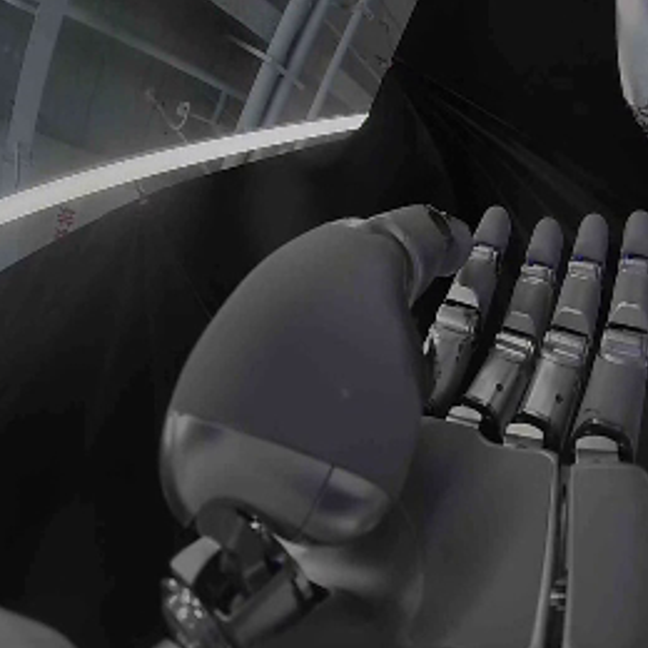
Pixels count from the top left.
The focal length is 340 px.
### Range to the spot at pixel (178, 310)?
approx. 709 mm

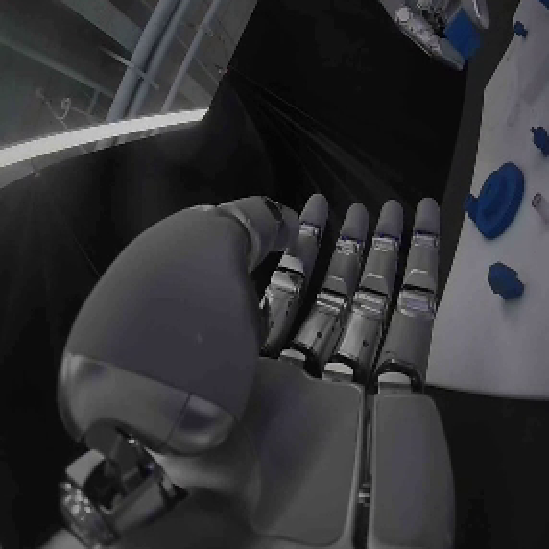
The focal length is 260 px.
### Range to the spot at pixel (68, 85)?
approx. 1596 mm

